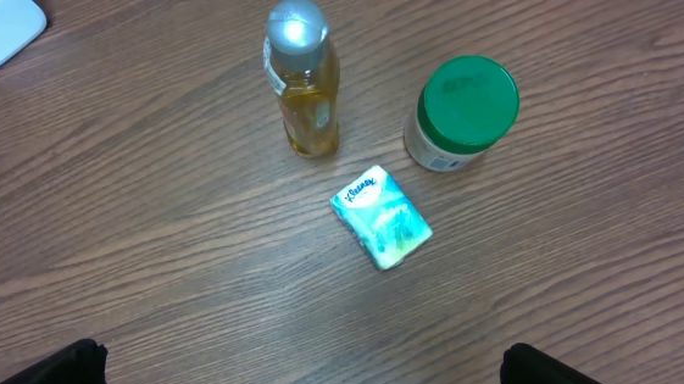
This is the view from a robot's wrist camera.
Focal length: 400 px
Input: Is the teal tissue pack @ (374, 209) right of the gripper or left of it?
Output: right
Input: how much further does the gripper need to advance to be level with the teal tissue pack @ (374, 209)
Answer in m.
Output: ~0.224 meters
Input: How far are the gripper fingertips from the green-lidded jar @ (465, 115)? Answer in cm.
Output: ~22.8 centimeters
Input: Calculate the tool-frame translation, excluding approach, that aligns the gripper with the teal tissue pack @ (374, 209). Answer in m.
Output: 0.048 meters right / 0.056 meters down
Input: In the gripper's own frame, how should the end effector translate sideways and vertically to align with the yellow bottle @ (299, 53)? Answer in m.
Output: 0.008 meters left / 0.064 meters up
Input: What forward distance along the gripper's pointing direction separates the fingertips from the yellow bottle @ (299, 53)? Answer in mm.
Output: ~148 millimeters
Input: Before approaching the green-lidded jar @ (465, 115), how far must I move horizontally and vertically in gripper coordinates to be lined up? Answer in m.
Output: 0.102 meters right / 0.023 meters up
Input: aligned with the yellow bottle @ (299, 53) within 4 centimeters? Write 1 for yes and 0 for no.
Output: 0
